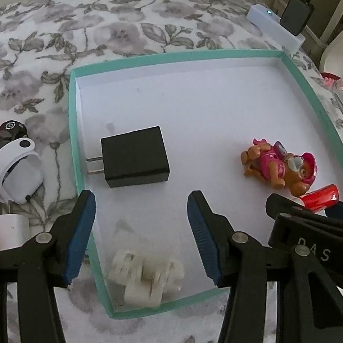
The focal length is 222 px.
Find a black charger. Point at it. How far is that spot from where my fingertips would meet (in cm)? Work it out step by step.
Where the fingertips would meet: at (139, 197), depth ≈ 13.1 cm
Black charger: at (131, 156), depth ≈ 17.4 cm
Ahead = object depth − fingertip depth = 17.4 − 13.1 = 4.3 cm
Right of the fingertips ≈ -0.6 cm
Down from the fingertips ≈ -2.1 cm
Distance = √(ahead² + right² + down²) = √(4.3² + (-0.6)² + (-2.1)²) = 4.8 cm
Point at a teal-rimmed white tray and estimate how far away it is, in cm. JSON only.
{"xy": [73, 122], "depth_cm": 19.2}
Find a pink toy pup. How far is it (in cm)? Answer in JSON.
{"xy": [280, 167], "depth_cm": 17.1}
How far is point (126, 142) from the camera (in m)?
0.180
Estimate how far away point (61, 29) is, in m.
0.302
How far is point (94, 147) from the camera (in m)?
0.208
